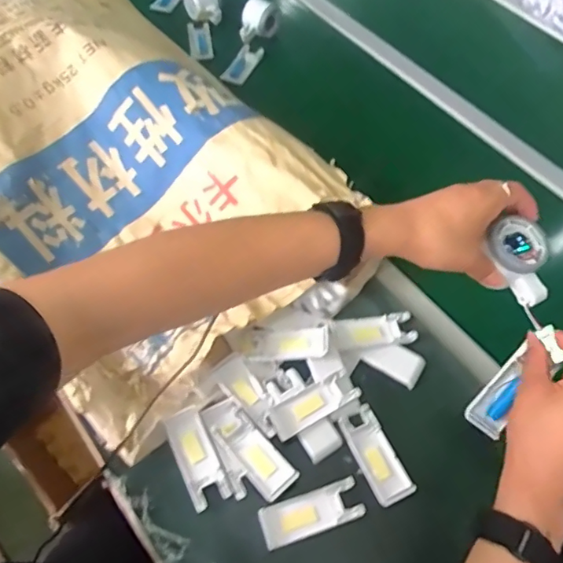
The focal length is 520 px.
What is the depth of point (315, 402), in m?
0.575
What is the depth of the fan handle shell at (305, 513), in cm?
53.6
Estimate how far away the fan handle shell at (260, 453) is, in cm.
55.7
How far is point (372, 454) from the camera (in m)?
0.565
